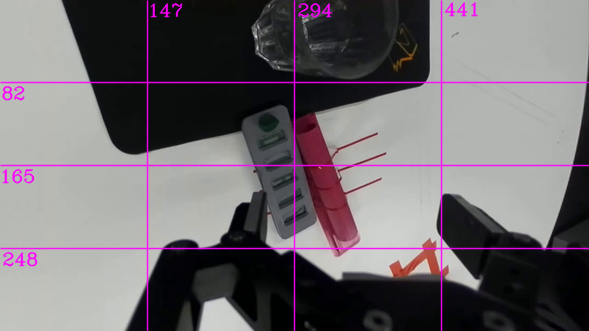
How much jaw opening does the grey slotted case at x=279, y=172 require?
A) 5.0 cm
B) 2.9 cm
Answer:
A
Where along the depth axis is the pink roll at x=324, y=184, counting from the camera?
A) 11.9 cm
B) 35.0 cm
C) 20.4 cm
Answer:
B
